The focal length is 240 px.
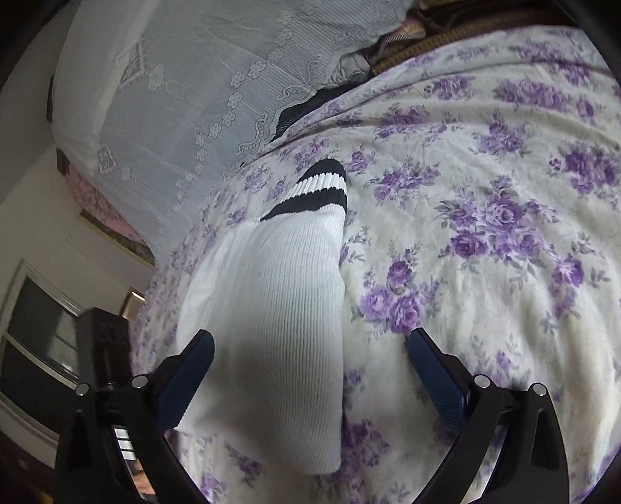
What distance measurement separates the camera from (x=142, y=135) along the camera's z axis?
22.88 inches

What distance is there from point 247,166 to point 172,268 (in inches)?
18.45

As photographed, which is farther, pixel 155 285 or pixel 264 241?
pixel 155 285

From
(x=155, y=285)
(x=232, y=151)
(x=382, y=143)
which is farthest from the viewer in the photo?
(x=155, y=285)

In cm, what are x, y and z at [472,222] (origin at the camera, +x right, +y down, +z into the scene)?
(8.9, -2.3, 10.9)

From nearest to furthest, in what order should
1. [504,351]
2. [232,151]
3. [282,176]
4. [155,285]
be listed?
[504,351], [282,176], [232,151], [155,285]

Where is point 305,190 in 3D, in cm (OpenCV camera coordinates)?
(-0.6, -6.8, 21.2)

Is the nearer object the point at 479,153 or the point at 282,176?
the point at 479,153

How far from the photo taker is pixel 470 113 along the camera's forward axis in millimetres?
146

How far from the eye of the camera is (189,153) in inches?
25.81

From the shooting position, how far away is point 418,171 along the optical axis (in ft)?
0.537

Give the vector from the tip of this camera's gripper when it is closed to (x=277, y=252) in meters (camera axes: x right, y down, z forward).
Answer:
(-0.025, -0.044, 0.034)

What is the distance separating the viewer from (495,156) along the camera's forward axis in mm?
116

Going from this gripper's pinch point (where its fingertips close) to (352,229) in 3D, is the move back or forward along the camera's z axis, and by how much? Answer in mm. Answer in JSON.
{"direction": "forward", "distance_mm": 58}

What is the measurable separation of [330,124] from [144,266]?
1.769 m

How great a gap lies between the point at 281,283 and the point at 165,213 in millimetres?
939

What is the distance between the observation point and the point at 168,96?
18.90 inches

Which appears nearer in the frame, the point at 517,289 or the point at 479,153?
the point at 517,289

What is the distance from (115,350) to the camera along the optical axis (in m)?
0.179

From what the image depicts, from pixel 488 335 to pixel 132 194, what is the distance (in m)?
1.154

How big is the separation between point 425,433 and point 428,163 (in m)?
0.178

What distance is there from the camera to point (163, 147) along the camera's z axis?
2.060 ft

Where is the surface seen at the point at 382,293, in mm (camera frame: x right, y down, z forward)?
(40, 17, 132)

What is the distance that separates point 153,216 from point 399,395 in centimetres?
109.2

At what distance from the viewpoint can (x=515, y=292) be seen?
76mm

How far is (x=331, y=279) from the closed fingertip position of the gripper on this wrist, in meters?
0.035

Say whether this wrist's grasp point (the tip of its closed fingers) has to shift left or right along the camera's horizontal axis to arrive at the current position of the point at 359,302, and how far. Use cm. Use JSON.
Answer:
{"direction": "right", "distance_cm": 2.7}
